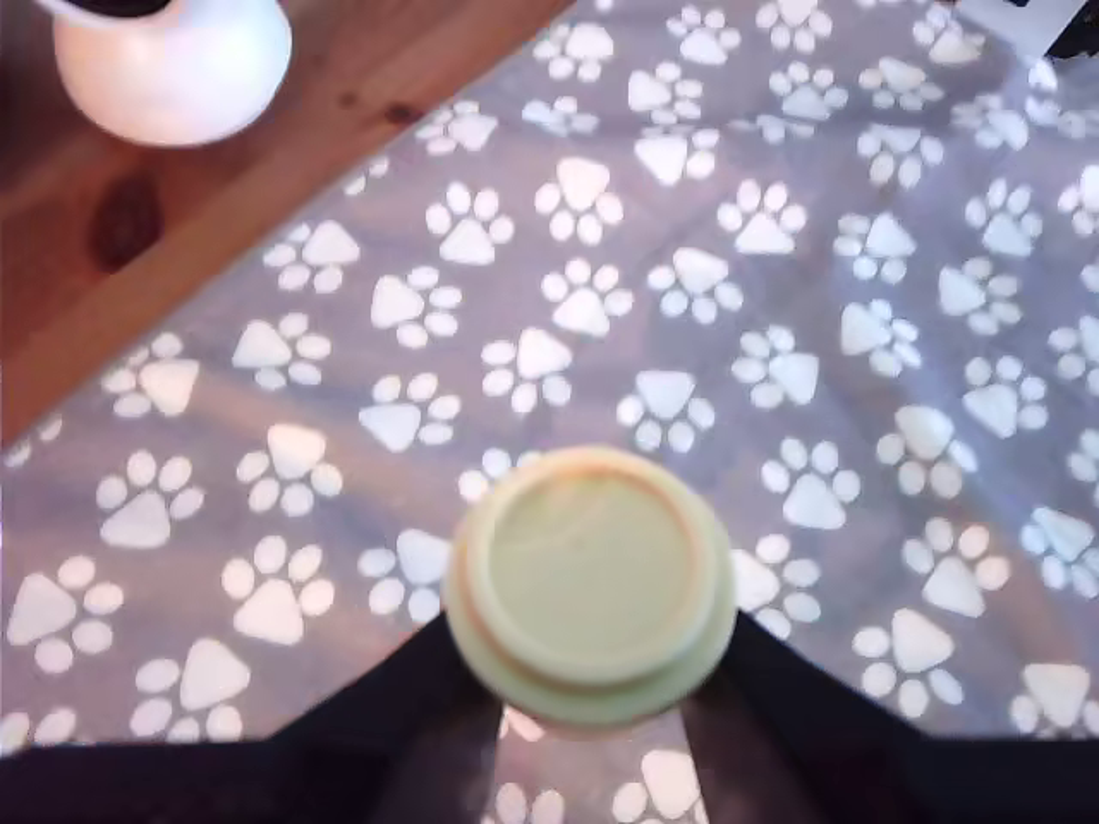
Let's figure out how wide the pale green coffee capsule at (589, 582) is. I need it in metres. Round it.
0.03 m
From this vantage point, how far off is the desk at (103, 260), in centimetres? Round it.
28 cm
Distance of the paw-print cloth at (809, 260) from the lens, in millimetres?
298 mm
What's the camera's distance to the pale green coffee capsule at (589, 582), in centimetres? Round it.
8 cm
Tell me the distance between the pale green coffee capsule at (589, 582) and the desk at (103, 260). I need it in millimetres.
260 mm
